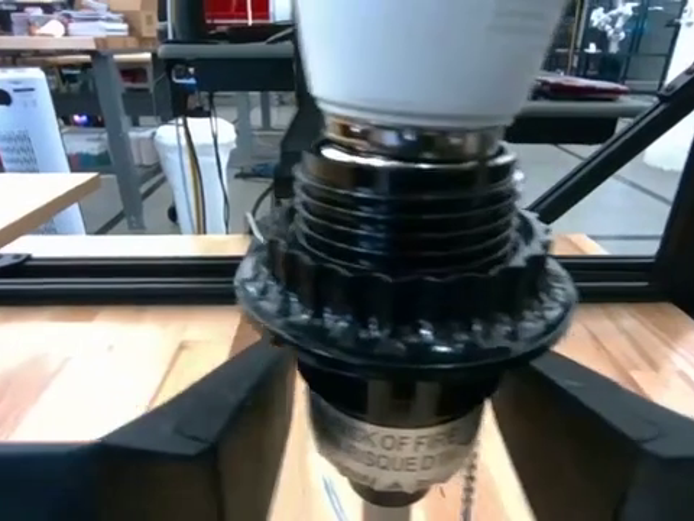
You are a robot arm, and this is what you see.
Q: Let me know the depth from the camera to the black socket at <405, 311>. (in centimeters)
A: 7.0
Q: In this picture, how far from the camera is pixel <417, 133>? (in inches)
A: 2.6
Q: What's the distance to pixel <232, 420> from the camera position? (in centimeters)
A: 6.4
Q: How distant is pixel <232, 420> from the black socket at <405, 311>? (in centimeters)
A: 2.9
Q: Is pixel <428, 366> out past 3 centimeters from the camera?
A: yep
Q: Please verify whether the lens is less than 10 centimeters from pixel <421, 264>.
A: yep
